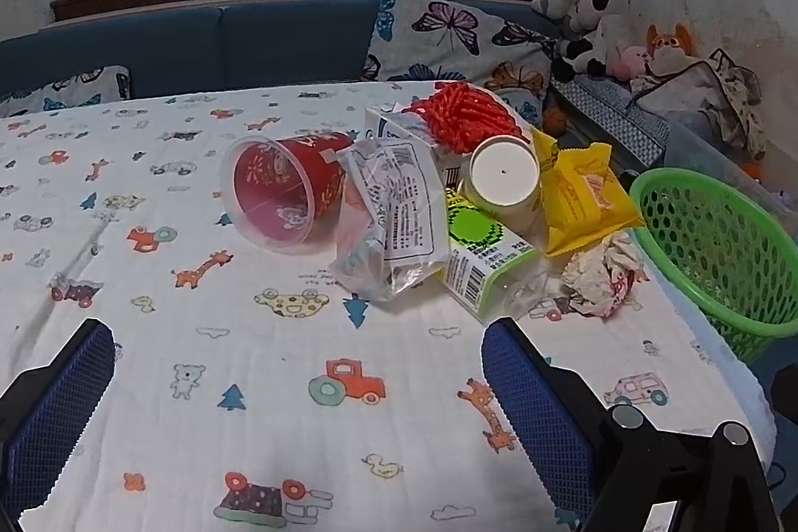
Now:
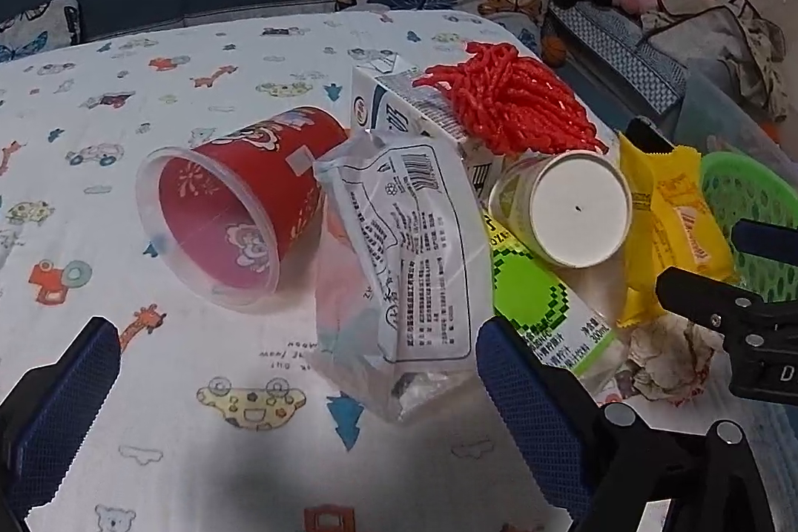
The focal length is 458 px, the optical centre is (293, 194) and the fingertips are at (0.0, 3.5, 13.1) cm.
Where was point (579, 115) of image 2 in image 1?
[510, 122]
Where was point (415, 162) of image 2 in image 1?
[400, 152]
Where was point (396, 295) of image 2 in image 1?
[386, 223]
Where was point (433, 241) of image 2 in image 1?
[410, 192]
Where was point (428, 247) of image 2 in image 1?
[406, 196]
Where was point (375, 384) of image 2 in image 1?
[374, 272]
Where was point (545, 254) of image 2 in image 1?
[485, 204]
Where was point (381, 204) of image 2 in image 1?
[378, 176]
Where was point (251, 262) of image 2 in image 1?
[293, 226]
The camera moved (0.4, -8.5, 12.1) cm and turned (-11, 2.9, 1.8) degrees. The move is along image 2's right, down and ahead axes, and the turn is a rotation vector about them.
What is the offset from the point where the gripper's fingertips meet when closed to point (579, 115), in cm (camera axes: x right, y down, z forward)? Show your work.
Same point in image 1: (510, 122)
Lens distortion: large, but it mostly cancels out here
With the camera's turn undone = (510, 122) rotated by (11, -2.9, -1.8) degrees = (489, 24)
Shift in y = 24 − 115 = -91 px
Pixels from centre = 24 − 194 = -170 px
Depth = (focal length × move down − pixels from centre × move ahead) ÷ shift = (458 × (-8.5) − (-170) × 12.1) ÷ (-91) = (-3893 − (-2057)) ÷ (-91) = -1836 ÷ (-91) = 20.2 cm
Right of the camera ≈ 14.9 cm
Down from the camera ≈ -4.1 cm
From the fingertips = (right, down, depth) − fingertips = (14.9, -4.1, 20.2) − (0.0, 3.5, 13.1) = (14.9, -7.6, 7.1) cm
Between the fingers? no
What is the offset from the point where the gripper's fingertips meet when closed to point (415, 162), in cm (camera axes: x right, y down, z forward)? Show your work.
Same point in image 1: (400, 152)
Lens distortion: small
With the camera's turn undone = (400, 152) rotated by (11, -2.9, -1.8) degrees = (376, 58)
Shift in y = 58 − 162 = -104 px
Pixels from centre = 58 − 194 = -136 px
Depth = (focal length × move down − pixels from centre × move ahead) ÷ shift = (458 × (-8.5) − (-136) × 12.1) ÷ (-104) = (-3893 − (-1645.6)) ÷ (-104) = -2247.4 ÷ (-104) = 21.6 cm
Right of the camera ≈ 5.9 cm
Down from the camera ≈ -1.6 cm
From the fingertips = (right, down, depth) − fingertips = (5.9, -1.6, 21.6) − (0.0, 3.5, 13.1) = (5.9, -5.1, 8.5) cm
Between the fingers? no
